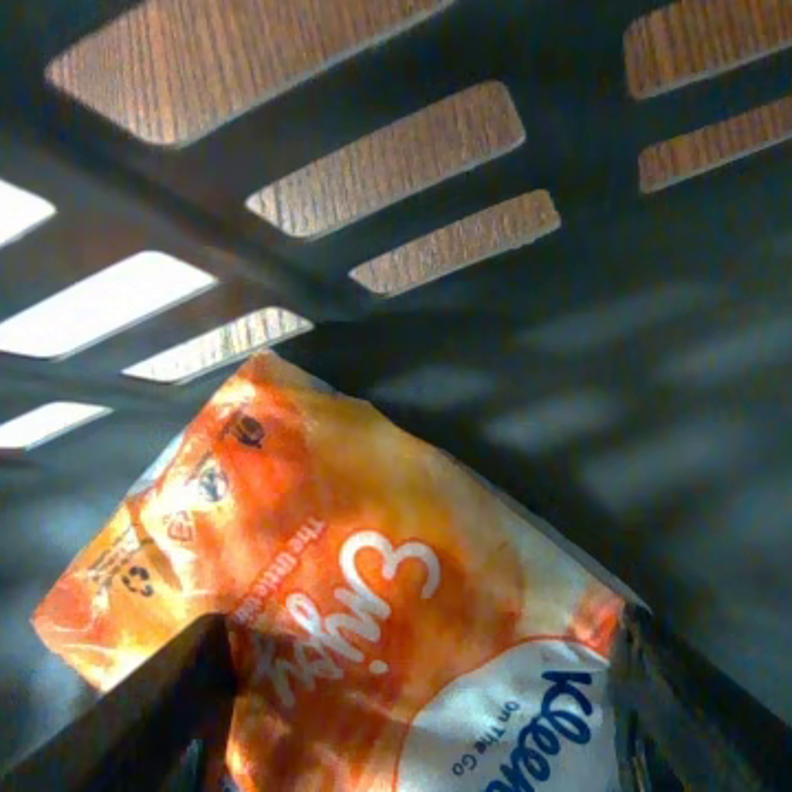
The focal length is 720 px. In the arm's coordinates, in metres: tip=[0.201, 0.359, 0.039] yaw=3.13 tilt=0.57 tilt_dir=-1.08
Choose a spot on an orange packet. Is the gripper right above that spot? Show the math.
Orange packet: at (423, 623)
Spot straight below the gripper: (423, 649)
Error right in the image ≈ 0.001 m
Error up in the image ≈ 0.005 m
Image right, in the arm's axes = (cos(yaw), sin(yaw)) = (cos(3.13), sin(3.13)) = (-1.000, 0.012)
Image up, in the arm's axes = (-sin(yaw), cos(yaw)) = (-0.012, -1.000)
Move = error right · image right + error up · image up = 0.001 · (-1.000, 0.012) + 0.005 · (-0.012, -1.000) = (-0.001, -0.005) m
Goal = tip + move = (0.201, 0.359) + (-0.001, -0.005) = (0.200, 0.354) m
Length of the move = √((-0.001)² + (-0.005)²) = 0.005 m
Lined up (within 0.02 m)? 0.005 < 0.02, so yes
